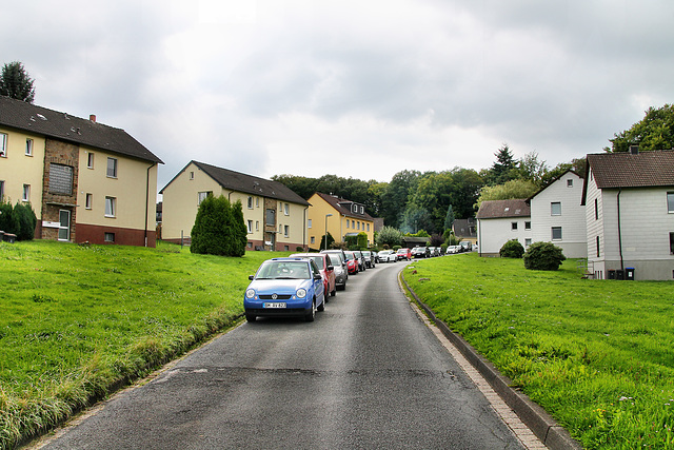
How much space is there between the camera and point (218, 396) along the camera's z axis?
6.00m

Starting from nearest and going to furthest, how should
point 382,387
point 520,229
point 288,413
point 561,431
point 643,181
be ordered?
point 561,431, point 288,413, point 382,387, point 643,181, point 520,229

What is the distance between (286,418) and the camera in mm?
5160

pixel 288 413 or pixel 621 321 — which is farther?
pixel 621 321

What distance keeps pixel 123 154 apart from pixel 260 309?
91.1 feet

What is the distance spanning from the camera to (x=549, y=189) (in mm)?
48625

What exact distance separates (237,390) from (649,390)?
4.58m

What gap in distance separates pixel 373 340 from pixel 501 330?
7.89 ft

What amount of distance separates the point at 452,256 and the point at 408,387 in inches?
1997

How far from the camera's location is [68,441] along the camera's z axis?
15.1 ft

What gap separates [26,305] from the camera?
31.8 feet

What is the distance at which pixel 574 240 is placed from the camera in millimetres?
47250

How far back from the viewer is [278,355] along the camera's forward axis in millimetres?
8438

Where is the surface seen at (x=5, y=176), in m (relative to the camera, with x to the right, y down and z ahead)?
(-18.49, -2.70, 28.05)

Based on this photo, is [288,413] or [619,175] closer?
[288,413]

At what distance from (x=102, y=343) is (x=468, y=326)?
21.6ft

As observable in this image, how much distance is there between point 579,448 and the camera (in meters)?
4.05

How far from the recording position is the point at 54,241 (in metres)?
26.2

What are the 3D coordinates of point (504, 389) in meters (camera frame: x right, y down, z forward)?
(2.02, 1.98, 6.04)

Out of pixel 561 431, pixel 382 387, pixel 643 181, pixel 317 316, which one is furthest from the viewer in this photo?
pixel 643 181

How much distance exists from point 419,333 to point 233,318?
4662 mm

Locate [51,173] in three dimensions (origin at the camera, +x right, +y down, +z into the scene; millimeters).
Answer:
(-17544, -3166, 30828)

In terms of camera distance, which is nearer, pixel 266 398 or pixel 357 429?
pixel 357 429
